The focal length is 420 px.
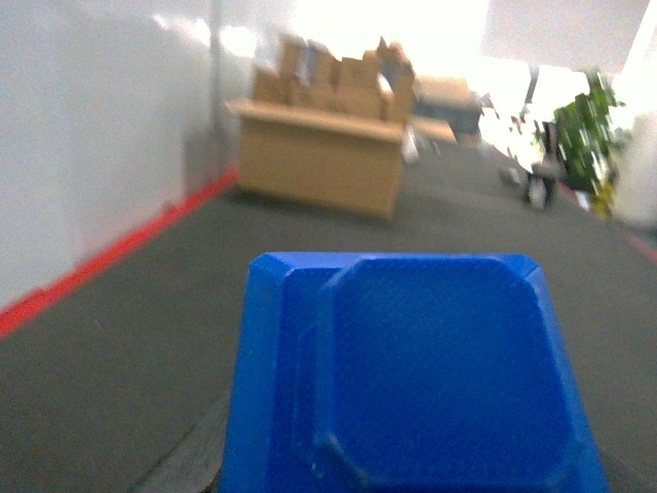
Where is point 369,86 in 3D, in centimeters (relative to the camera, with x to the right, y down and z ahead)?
(7.8, -45.6, 110.6)

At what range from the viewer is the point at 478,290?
0.065 m

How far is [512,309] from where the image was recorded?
0.064 metres

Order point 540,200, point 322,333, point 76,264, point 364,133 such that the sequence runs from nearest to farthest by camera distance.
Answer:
point 322,333
point 76,264
point 364,133
point 540,200

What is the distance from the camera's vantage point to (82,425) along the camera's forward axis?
17.49 inches

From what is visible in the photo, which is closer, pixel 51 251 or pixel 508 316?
pixel 508 316

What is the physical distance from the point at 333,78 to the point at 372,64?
0.110 m

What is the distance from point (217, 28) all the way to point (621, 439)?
121.7 centimetres

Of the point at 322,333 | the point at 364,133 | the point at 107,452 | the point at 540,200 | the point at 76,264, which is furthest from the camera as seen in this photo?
the point at 540,200

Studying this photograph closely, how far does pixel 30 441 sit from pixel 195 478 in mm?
482

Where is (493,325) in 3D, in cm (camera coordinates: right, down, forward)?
(2.3, 1.0, 6.4)

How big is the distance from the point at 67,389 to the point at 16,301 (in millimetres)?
241

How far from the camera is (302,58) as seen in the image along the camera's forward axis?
1.123 metres

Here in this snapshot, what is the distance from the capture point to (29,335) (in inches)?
22.00

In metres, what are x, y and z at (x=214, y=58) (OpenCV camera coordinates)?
(-0.339, -0.536, 1.109)

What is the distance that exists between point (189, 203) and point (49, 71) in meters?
0.490

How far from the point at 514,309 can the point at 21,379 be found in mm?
604

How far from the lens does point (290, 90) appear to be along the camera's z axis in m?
1.143

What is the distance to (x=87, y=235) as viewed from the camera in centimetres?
76.3

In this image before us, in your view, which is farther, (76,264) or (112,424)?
(76,264)

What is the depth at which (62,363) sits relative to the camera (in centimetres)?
52.2

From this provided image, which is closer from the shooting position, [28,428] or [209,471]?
[209,471]

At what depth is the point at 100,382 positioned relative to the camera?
19.76 inches
